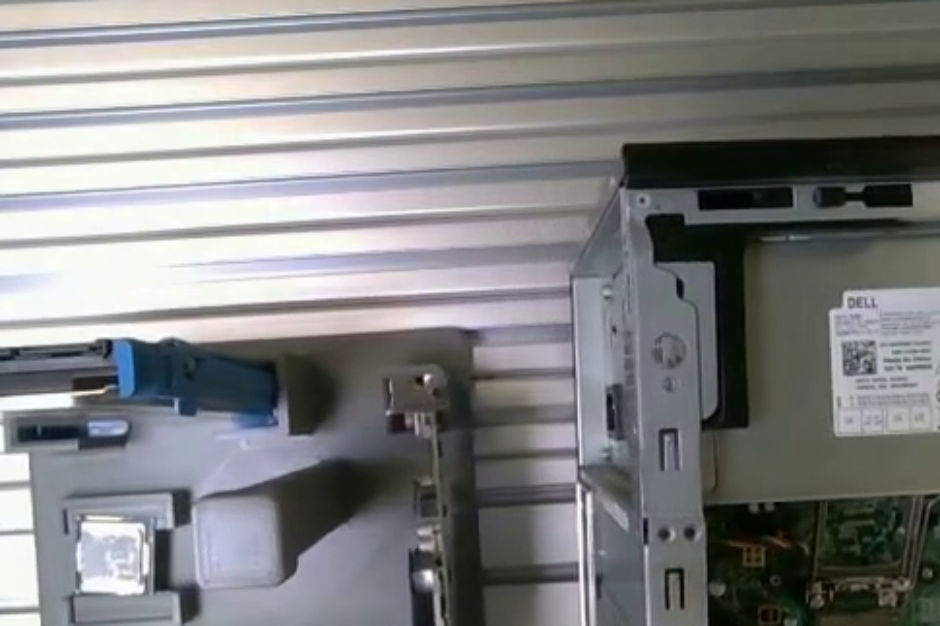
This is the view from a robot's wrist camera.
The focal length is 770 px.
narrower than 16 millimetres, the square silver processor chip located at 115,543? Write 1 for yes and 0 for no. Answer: 0
